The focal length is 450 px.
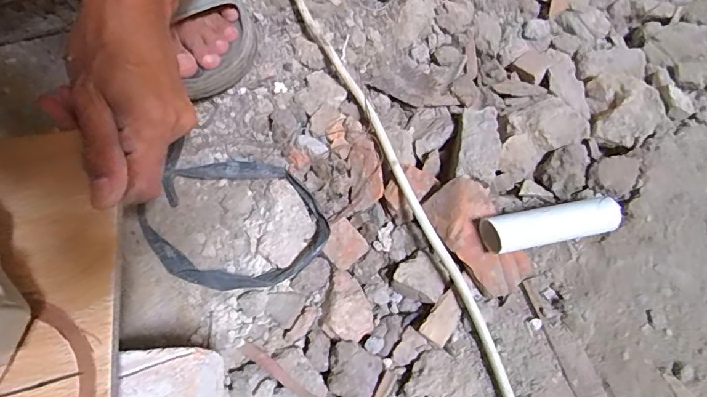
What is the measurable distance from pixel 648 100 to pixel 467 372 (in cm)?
33.2

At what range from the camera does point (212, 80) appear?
1.407ft

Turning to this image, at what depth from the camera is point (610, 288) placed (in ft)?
1.23

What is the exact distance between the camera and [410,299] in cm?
40.7

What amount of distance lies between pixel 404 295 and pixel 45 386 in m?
0.27

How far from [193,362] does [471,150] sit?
288 millimetres

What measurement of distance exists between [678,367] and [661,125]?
0.23 metres

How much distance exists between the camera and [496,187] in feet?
1.49

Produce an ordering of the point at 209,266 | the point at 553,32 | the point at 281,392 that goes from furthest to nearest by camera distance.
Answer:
1. the point at 553,32
2. the point at 209,266
3. the point at 281,392

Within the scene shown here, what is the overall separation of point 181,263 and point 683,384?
0.42m

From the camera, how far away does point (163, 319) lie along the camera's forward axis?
0.38 m

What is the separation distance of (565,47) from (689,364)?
34.2 centimetres

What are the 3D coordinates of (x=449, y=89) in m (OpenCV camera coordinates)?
(0.101, -0.113, 0.470)

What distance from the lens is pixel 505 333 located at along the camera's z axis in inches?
14.65

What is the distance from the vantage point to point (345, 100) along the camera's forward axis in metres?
0.46

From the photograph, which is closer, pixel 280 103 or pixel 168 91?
pixel 168 91

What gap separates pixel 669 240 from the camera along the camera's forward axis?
1.249 feet

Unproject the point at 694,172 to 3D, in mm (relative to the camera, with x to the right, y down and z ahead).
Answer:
(323, -25, 414)

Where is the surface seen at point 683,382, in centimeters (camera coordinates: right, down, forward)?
(26.5, 14.8, 34.5)

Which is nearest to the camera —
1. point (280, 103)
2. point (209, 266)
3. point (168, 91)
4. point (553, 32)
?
point (168, 91)

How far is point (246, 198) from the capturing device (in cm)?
41.7

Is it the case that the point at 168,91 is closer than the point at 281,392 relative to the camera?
Yes

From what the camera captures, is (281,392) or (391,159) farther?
(391,159)
